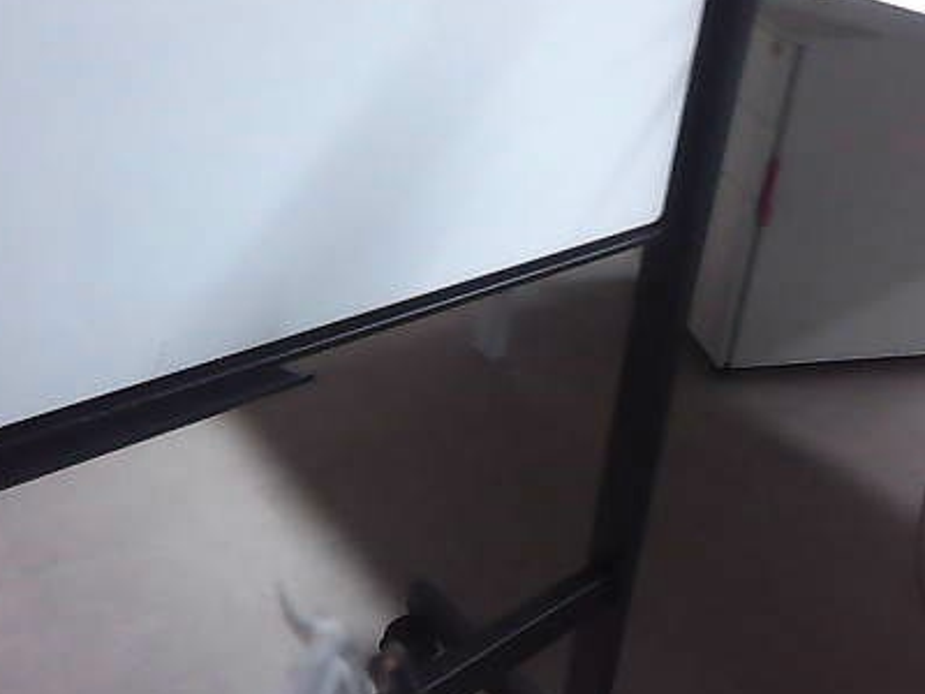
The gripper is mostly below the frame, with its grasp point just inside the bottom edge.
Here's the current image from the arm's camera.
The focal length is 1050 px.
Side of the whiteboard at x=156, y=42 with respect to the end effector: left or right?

left

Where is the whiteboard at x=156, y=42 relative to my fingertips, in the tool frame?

Left by 12.6 cm, down by 5.4 cm and forward by 37.0 cm.

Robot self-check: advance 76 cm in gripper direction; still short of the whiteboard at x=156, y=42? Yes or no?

No.

